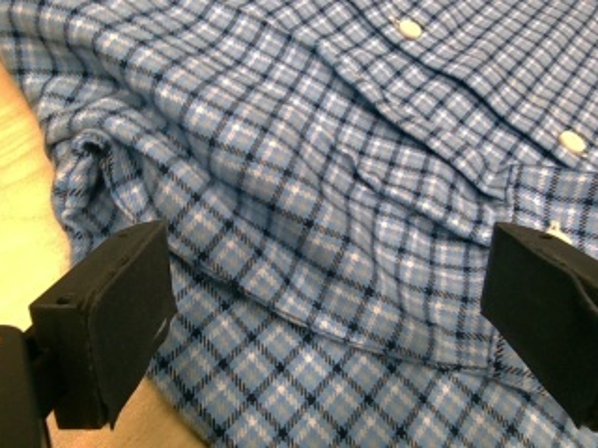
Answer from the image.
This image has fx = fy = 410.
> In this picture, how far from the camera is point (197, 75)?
12.0 centimetres
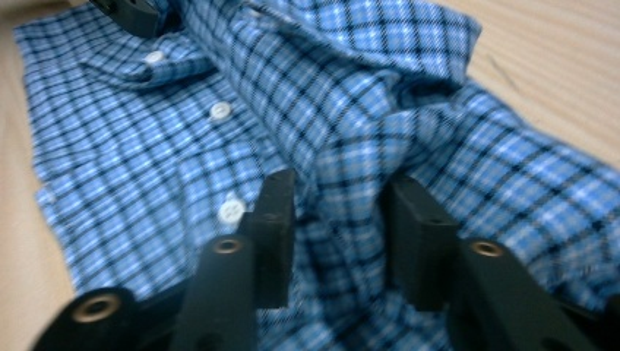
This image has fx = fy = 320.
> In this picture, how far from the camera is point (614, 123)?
13.3 centimetres
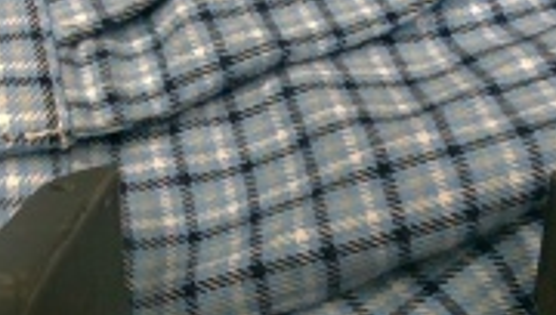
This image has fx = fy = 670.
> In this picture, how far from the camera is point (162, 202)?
11.2 centimetres
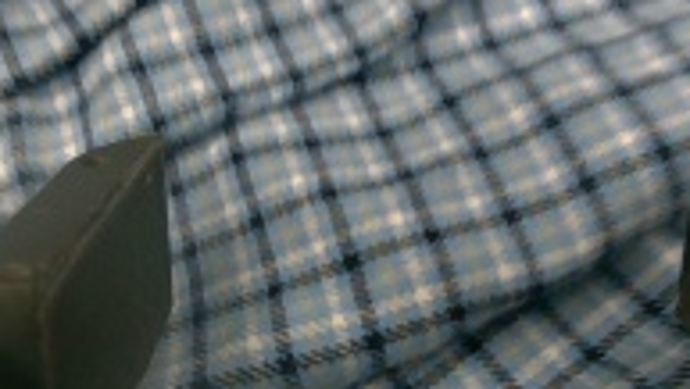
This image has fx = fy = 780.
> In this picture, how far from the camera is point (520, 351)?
10.4 centimetres
